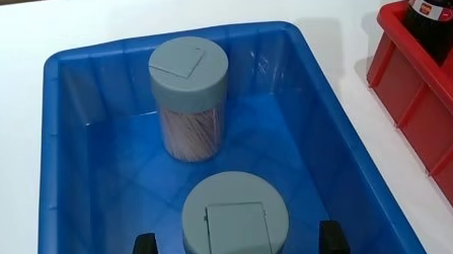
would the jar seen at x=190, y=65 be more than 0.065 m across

no

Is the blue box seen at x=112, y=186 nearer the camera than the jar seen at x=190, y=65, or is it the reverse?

the jar

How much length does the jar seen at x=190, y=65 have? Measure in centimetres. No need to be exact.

roughly 9 cm

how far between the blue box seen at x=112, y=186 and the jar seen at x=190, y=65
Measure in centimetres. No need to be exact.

roughly 10 cm

